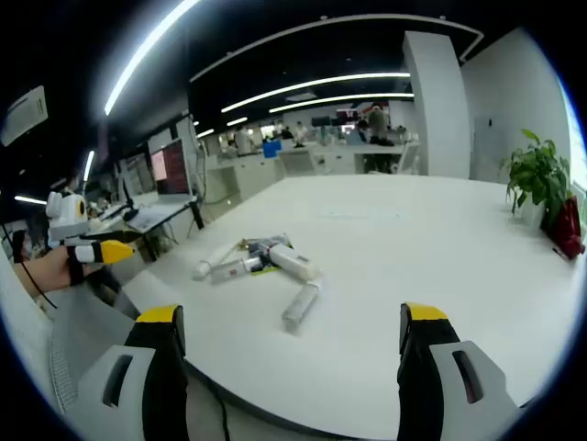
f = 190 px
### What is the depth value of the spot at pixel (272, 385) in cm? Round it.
19 cm or so.

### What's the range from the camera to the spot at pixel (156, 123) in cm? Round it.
53 cm, roughly.

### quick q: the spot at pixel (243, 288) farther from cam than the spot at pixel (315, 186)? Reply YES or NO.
NO

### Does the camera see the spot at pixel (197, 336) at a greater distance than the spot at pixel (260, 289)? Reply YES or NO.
NO

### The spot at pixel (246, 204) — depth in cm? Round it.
I'd say 94 cm.

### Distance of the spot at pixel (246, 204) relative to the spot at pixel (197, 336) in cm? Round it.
That's roughly 72 cm.

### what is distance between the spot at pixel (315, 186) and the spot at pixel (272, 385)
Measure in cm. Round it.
My estimate is 94 cm.

